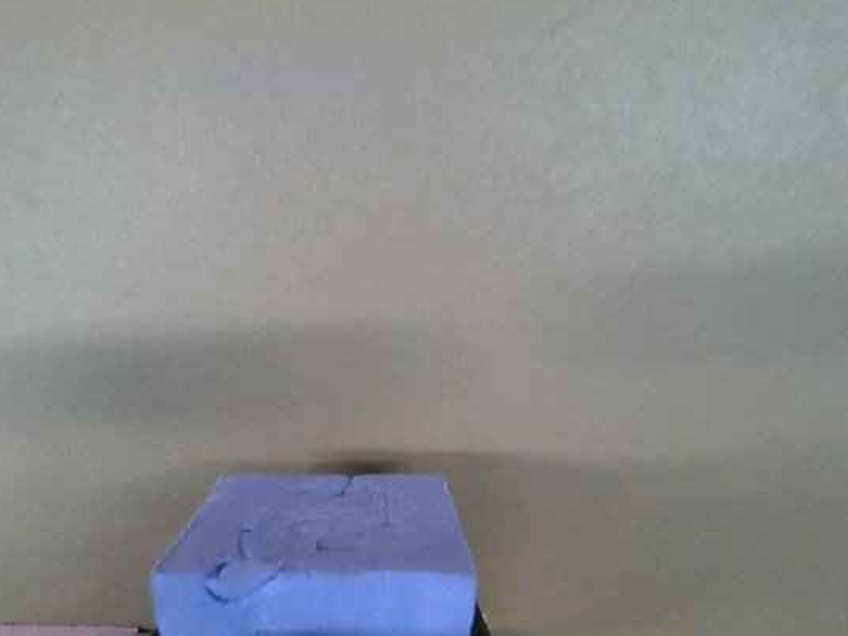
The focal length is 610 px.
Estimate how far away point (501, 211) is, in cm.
18.1
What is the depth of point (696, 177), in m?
0.174
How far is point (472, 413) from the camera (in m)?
0.194
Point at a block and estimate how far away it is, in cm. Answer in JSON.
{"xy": [315, 595], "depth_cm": 11.3}
